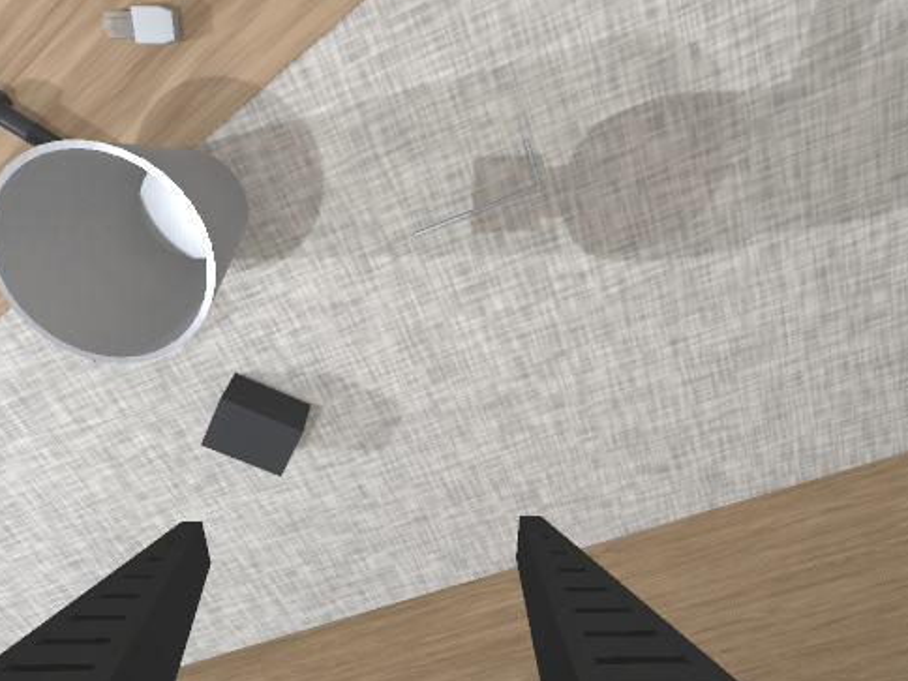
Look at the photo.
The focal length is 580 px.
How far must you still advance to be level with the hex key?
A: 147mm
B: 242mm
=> B
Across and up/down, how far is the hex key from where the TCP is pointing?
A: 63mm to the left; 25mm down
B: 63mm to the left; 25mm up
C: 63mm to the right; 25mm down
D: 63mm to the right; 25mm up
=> D
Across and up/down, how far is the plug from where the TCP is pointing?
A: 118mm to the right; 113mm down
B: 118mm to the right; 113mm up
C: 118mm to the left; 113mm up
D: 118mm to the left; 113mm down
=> C
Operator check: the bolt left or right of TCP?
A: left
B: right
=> A
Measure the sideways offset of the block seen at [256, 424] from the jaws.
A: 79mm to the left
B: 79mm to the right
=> A
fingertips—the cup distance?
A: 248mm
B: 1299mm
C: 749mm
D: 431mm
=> A
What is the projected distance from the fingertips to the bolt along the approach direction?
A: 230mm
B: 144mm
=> A
